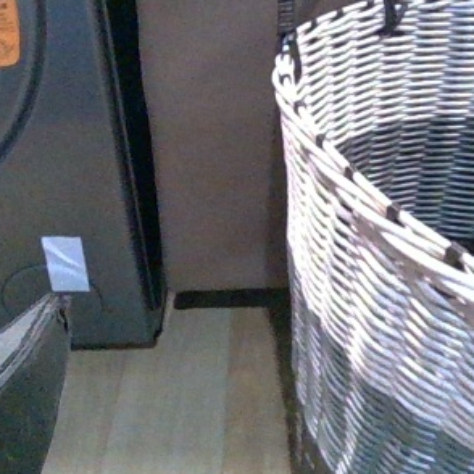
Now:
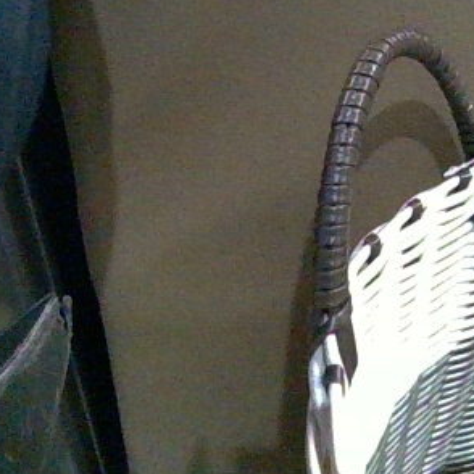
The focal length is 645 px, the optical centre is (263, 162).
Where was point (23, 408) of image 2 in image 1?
on the gripper
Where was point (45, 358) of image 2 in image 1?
on the gripper
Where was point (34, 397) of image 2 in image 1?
on the gripper
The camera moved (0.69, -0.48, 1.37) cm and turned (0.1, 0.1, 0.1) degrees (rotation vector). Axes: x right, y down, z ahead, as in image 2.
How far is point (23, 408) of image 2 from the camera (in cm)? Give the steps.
Same point in image 1: it moves with the camera, so can't triangulate
Estimated depth ≈ 8.4 cm
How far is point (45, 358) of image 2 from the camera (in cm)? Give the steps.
Same point in image 1: it moves with the camera, so can't triangulate
Estimated depth ≈ 9.0 cm
